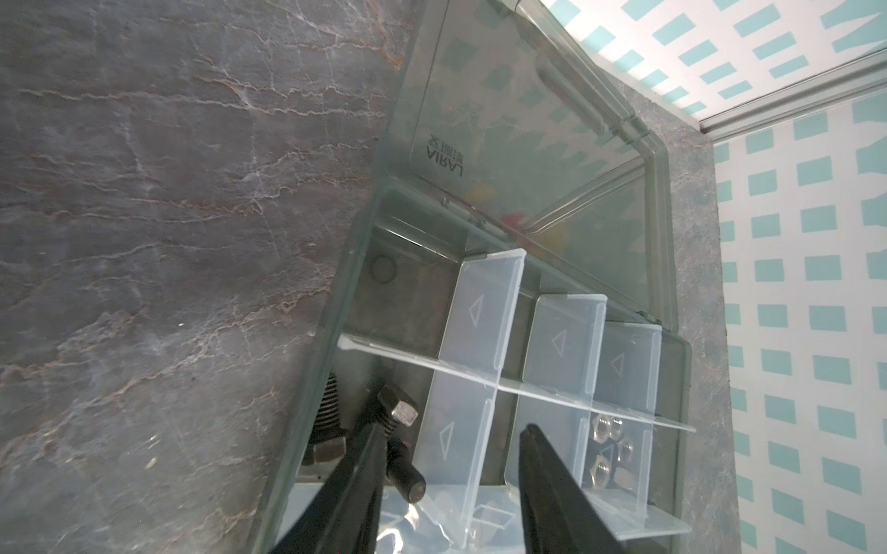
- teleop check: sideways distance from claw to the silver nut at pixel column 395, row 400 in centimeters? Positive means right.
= -2.5
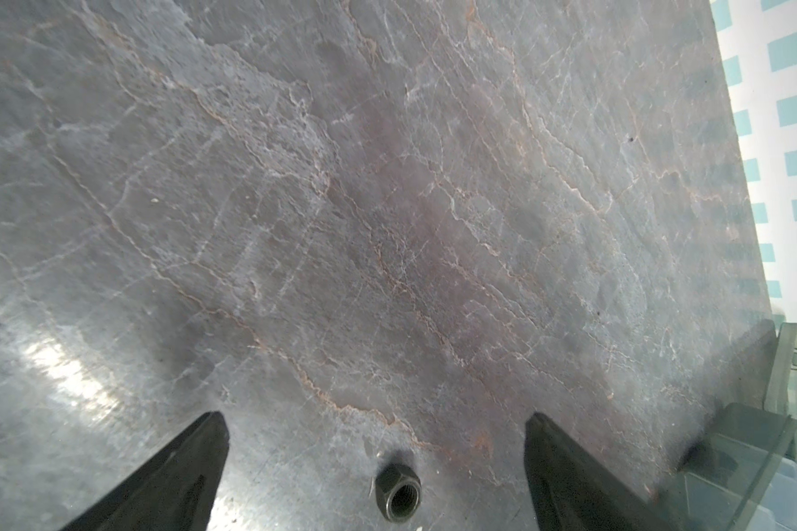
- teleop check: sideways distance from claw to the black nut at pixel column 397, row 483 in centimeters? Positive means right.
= 1.4
